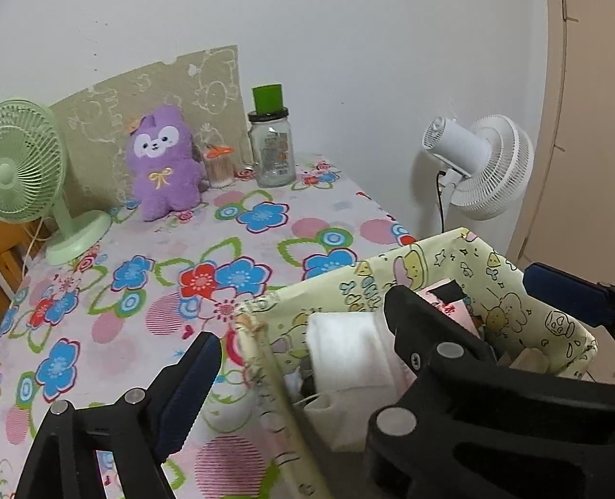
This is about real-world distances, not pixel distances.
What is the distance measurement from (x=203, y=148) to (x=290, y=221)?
30.8 cm

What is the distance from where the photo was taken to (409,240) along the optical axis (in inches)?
14.80

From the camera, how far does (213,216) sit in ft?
1.561

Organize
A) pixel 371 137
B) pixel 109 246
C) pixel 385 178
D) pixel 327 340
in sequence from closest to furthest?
1. pixel 327 340
2. pixel 109 246
3. pixel 371 137
4. pixel 385 178

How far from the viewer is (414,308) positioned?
9.2cm

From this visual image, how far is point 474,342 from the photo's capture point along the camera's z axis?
0.220 feet

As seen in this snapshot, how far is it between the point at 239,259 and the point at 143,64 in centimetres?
46.0

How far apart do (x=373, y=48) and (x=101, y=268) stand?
0.713 m

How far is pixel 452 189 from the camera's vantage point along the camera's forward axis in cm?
66.9

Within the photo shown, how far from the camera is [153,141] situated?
0.465m

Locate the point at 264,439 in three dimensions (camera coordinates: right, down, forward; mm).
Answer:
(-35, 145, 192)

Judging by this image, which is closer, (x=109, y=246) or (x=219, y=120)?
(x=109, y=246)

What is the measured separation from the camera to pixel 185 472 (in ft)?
0.547

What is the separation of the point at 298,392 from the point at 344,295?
85 mm

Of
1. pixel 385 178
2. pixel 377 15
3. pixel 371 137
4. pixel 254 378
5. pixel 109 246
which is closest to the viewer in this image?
pixel 254 378

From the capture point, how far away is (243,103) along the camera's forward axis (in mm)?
563

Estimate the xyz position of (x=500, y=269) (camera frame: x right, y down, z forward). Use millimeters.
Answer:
(144, 15, 188)

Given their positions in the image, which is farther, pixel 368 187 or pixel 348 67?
pixel 368 187

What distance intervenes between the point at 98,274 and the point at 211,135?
1.200 ft

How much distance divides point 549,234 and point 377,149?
0.812 m

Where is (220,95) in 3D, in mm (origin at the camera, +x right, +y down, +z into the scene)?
(-184, -319, 538)

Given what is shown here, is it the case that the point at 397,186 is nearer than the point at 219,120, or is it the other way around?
the point at 219,120

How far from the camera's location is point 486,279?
0.662ft
